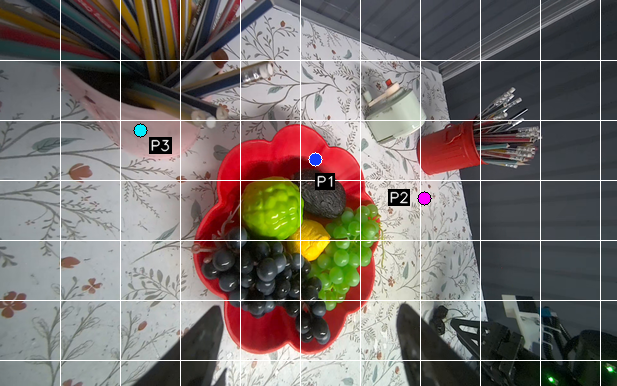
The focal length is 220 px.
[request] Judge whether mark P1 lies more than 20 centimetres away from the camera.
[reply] Yep.
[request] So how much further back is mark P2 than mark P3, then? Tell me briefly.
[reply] 34.3 centimetres more distance.
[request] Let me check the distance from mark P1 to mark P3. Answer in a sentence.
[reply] I'd say 20.3 centimetres.
